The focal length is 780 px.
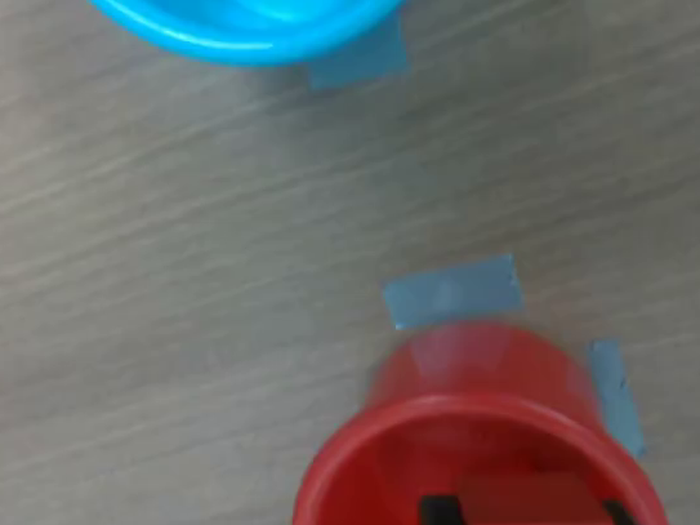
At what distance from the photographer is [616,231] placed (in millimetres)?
242

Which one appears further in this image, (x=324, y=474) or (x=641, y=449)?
(x=641, y=449)

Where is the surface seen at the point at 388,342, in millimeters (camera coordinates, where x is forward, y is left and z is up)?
(267, -13, -27)

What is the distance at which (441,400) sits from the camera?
0.186 meters

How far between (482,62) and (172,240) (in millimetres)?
118

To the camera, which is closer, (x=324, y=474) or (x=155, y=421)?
(x=324, y=474)

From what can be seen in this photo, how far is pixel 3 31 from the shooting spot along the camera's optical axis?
10.21 inches

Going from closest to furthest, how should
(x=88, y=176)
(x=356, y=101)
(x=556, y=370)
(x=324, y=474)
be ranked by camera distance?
(x=324, y=474)
(x=556, y=370)
(x=356, y=101)
(x=88, y=176)

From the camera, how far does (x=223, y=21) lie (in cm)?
20.4

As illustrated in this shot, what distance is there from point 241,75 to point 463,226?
0.277 ft

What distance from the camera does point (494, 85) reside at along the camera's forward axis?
9.30 inches

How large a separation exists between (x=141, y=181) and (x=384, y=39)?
3.69 inches

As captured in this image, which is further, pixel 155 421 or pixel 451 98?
pixel 155 421

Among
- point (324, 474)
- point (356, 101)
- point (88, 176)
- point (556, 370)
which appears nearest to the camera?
point (324, 474)

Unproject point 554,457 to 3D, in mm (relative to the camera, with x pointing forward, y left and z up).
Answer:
(260, -68, -64)

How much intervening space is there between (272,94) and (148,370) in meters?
0.110

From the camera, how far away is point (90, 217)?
0.273m

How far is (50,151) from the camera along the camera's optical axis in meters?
0.269

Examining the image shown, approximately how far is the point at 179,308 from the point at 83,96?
0.077 meters

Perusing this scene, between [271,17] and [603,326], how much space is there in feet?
0.461

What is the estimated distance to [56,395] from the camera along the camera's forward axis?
0.973 feet

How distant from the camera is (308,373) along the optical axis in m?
0.275

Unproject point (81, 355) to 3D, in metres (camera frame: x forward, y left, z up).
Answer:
(0.290, 0.097, -0.034)
